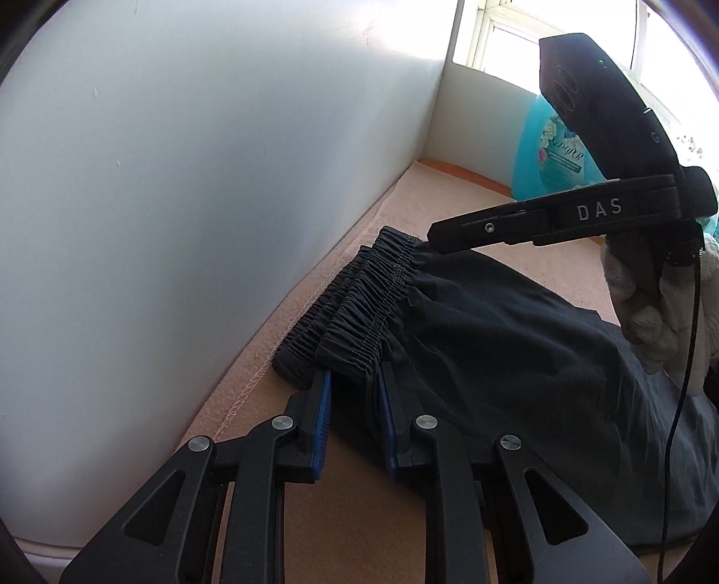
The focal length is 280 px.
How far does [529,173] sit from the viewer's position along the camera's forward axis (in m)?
0.34

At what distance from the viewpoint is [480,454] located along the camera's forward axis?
6.4 cm

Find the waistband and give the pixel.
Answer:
(360, 310)

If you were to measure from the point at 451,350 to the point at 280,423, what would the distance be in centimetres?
11.0

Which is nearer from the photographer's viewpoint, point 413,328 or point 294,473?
point 294,473

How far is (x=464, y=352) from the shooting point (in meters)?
0.15

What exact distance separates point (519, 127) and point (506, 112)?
33 millimetres

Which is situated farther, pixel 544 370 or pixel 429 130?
pixel 429 130

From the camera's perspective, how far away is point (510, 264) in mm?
244

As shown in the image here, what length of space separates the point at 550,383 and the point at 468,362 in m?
0.06

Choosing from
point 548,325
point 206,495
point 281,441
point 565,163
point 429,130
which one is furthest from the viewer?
point 429,130

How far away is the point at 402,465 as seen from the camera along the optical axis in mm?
63

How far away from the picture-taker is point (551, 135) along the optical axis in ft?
0.92

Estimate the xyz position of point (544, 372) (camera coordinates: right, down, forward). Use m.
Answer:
(0.117, 0.045, 0.139)

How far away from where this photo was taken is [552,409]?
0.417ft

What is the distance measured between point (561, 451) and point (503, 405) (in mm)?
54

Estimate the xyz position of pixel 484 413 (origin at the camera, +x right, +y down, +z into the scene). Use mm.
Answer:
(70, 62, 132)

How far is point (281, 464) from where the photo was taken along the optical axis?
63 millimetres
